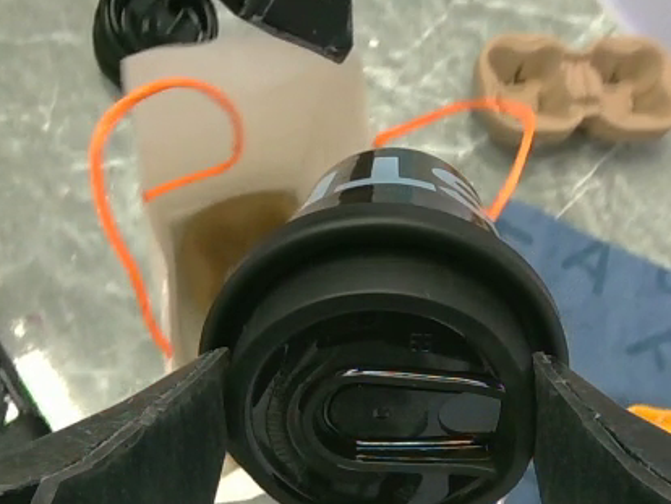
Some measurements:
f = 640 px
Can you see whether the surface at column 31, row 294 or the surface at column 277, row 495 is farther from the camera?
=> surface at column 31, row 294
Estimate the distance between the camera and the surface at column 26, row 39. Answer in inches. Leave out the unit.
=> 24.5
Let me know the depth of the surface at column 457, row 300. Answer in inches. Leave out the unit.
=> 4.9
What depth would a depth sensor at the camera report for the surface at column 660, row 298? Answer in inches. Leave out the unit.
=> 23.9
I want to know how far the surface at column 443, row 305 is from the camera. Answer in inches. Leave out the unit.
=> 4.8
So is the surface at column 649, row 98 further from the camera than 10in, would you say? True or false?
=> True
